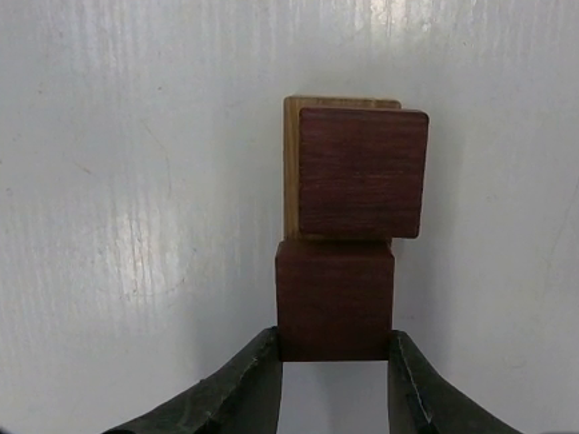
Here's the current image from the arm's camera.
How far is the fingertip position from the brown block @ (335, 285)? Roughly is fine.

The straight-line distance between the gripper tips and the brown block @ (335, 285) is 2 centimeters.

